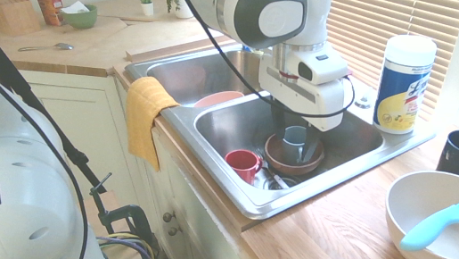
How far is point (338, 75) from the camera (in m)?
0.519
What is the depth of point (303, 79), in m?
0.539
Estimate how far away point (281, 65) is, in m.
0.552
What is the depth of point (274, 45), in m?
0.475
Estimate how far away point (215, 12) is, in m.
0.476
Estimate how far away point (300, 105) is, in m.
0.586
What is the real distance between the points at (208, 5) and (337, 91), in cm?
22.3
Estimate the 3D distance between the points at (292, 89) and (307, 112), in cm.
4.8
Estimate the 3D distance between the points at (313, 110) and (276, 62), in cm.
9.6
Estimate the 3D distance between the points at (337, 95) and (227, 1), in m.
0.206
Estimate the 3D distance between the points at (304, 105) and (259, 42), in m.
0.154
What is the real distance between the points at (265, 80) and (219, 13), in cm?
20.8
